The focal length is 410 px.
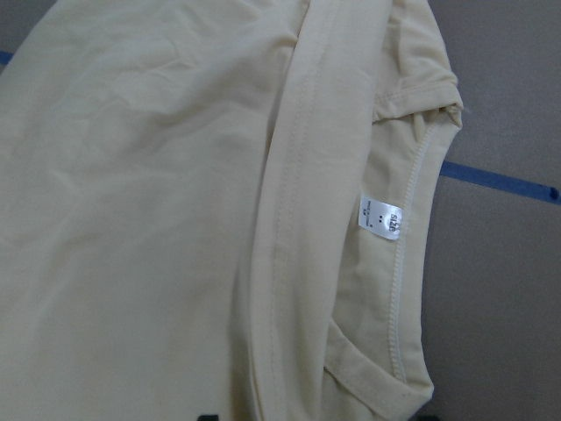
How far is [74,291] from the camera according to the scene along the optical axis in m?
0.217

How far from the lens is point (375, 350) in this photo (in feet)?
0.662

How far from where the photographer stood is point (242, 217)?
9.04 inches

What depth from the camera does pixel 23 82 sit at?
26.2 cm

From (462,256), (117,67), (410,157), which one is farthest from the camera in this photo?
(117,67)

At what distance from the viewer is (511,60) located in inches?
10.54

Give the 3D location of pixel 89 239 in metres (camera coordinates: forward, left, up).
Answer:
(0.227, 0.108, -0.017)

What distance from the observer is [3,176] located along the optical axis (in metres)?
0.243

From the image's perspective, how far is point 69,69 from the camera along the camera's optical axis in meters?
0.267

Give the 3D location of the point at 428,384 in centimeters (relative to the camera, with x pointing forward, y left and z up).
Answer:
(19.5, -7.1, -8.4)

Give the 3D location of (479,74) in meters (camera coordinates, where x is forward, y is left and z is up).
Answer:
(0.265, -0.129, 0.089)

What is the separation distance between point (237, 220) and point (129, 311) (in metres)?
0.074

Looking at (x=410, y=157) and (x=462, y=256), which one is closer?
(x=462, y=256)

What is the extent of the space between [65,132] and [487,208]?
0.838 feet

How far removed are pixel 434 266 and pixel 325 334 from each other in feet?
0.234

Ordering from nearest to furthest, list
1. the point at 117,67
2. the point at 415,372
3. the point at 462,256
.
the point at 415,372 → the point at 462,256 → the point at 117,67

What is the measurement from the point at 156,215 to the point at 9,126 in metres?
0.115

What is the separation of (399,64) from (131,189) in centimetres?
18.9

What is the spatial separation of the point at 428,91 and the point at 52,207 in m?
0.235

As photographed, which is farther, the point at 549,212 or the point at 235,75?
the point at 235,75

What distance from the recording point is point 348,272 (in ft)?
0.711

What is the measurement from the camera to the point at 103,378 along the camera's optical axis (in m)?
0.200

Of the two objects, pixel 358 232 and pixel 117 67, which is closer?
pixel 358 232
